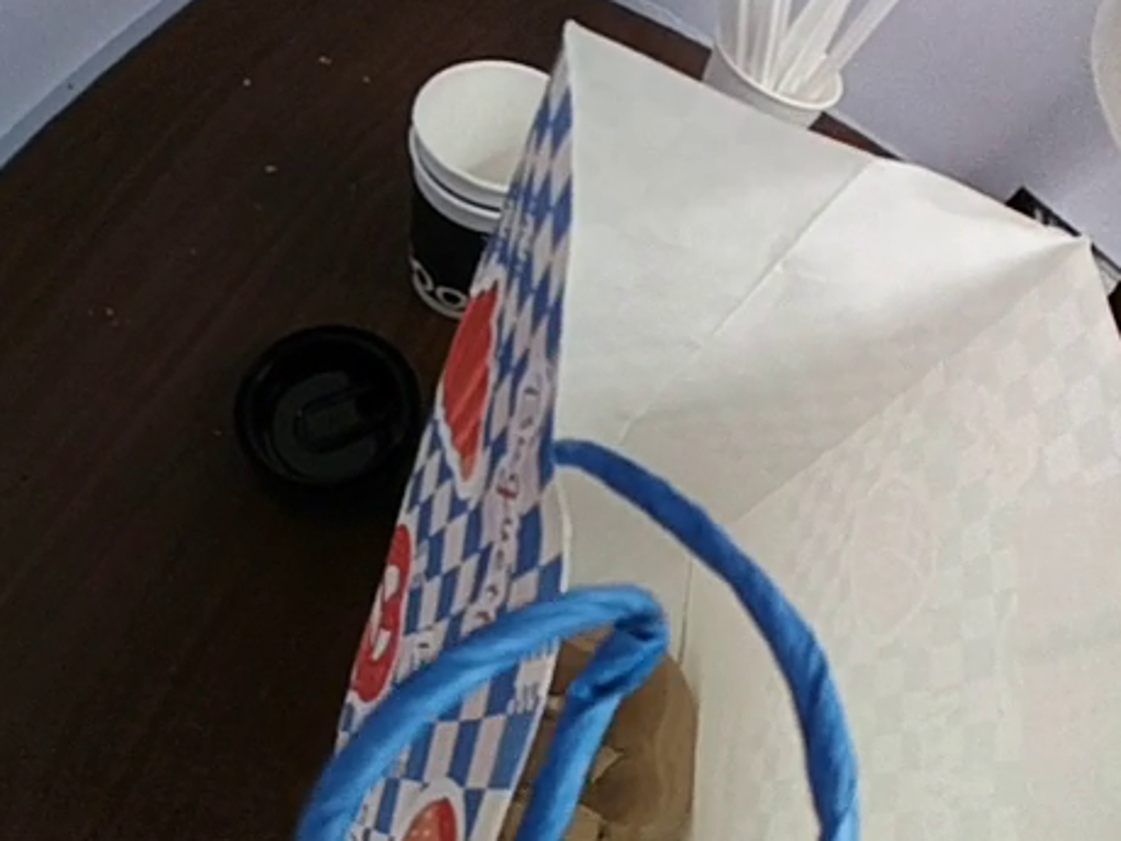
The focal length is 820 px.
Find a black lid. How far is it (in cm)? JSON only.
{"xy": [327, 410], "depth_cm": 39.8}
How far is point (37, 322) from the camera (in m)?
0.406
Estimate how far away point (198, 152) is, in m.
0.469
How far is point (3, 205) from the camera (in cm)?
43.0
